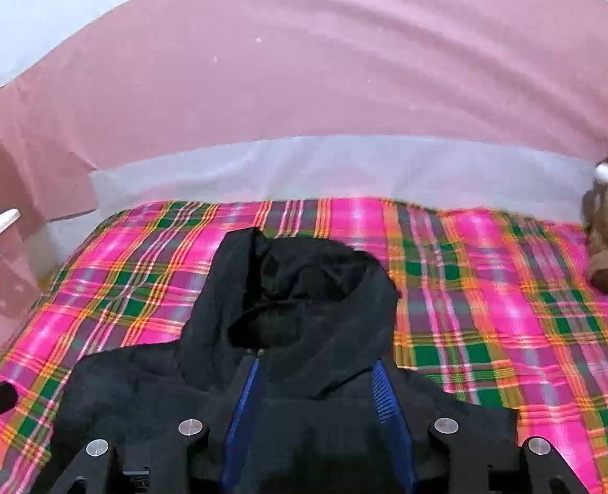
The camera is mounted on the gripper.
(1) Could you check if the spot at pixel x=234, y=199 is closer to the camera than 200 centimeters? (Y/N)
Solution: Y.
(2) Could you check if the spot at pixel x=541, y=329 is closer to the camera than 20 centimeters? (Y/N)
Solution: N.
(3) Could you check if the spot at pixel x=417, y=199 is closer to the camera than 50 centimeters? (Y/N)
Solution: N.
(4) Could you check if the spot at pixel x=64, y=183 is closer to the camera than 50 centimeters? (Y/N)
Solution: N.
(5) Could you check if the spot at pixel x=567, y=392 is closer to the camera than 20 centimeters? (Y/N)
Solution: N.
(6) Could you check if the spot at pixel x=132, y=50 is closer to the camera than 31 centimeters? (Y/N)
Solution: N.
